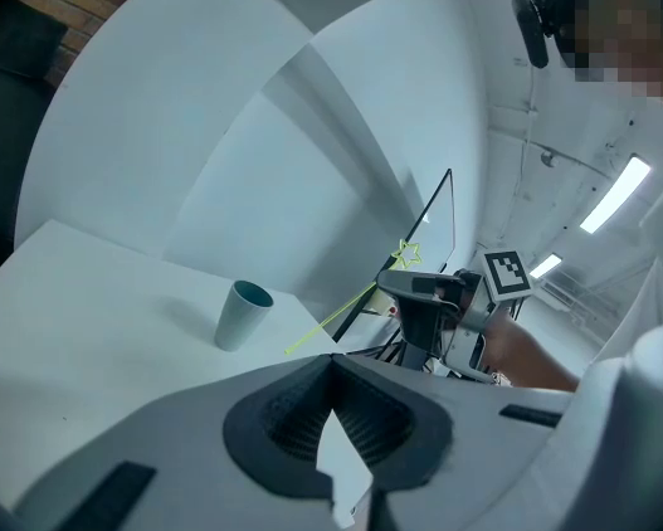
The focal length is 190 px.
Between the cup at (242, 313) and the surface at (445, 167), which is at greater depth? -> The surface at (445, 167)
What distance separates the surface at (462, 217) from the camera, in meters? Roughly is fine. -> Approx. 2.03m
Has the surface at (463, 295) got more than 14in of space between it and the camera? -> Nope
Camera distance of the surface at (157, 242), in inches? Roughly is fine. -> Approx. 14in
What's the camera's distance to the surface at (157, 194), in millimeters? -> Approx. 320mm
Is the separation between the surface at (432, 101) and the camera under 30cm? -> Nope
